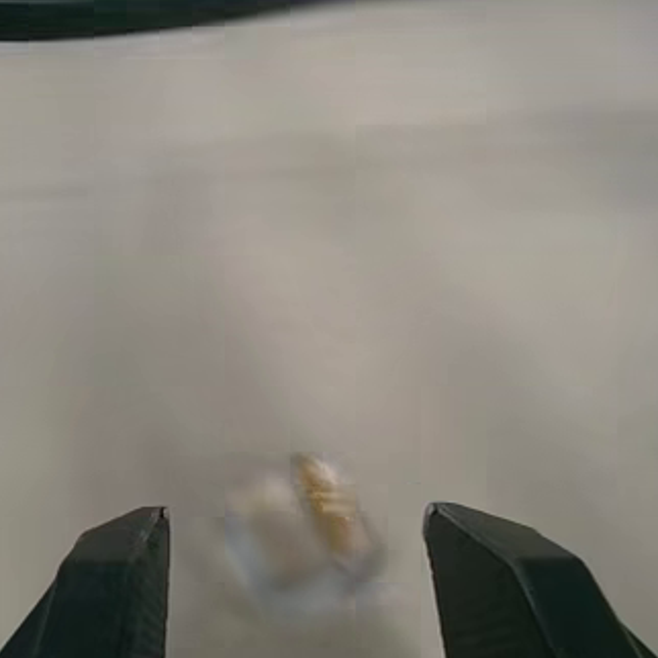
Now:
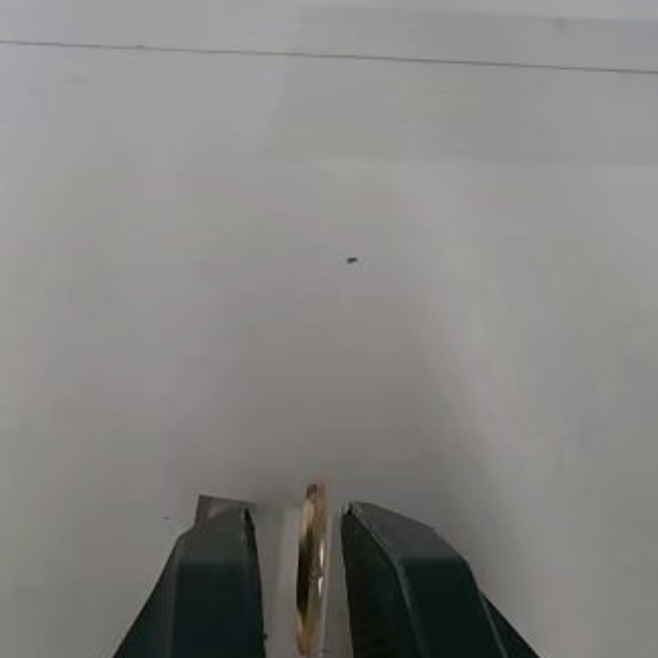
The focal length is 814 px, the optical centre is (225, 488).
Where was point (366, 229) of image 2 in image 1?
[295, 297]
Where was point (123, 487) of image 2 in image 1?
[167, 499]
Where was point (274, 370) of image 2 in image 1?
[253, 406]
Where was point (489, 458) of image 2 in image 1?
[411, 445]
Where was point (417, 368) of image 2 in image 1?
[351, 391]
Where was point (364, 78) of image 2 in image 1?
[271, 184]
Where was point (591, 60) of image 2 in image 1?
[432, 151]
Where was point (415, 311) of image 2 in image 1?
[342, 351]
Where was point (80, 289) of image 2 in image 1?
[101, 366]
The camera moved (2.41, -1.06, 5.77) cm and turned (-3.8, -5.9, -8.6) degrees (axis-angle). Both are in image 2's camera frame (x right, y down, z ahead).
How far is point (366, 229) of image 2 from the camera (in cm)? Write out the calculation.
Same point in image 1: (295, 297)
Lens distortion: small
Without the rotation = (295, 297) rotated by (3.8, 5.9, 8.6) degrees = (415, 255)
Shift in x = 415 - 366 = 49 px
Pixels from centre = 415 - 225 = 190 px
Depth = (focal length * move right - pixels from centre * move ahead) / shift = (814 * 2.41 - 190 * 5.77) / 49 = (1961.74 - 1096.3) / 49 = 865.44 / 49 = 17.7 cm
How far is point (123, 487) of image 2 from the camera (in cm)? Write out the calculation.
Same point in image 1: (167, 499)
Lens distortion: small
Without the rotation = (167, 499) rotated by (3.8, 5.9, 8.6) degrees = (254, 443)
Shift in x = 254 - 123 = 131 px
Pixels from centre = 254 - 225 = 29 px
Depth = (focal length * move right - pixels from centre * move ahead) / shift = (814 * 2.41 - 29 * 5.77) / 131 = (1961.74 - 167.33) / 131 = 1794.41 / 131 = 13.7 cm
